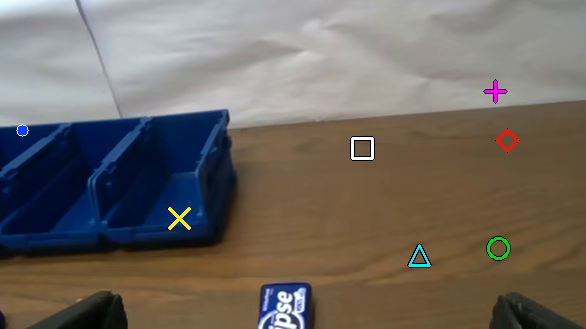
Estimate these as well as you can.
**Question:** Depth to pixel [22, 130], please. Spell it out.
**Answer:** forty-nine centimetres

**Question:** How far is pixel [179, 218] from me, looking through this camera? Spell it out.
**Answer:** forty-two centimetres

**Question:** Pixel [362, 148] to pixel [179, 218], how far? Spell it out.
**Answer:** twenty-five centimetres

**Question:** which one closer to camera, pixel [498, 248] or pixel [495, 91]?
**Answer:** pixel [498, 248]

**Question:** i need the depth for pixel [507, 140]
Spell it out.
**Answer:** fifty-one centimetres

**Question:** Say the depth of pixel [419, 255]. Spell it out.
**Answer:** thirty-four centimetres

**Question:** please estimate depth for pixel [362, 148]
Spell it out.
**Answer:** fifty-three centimetres

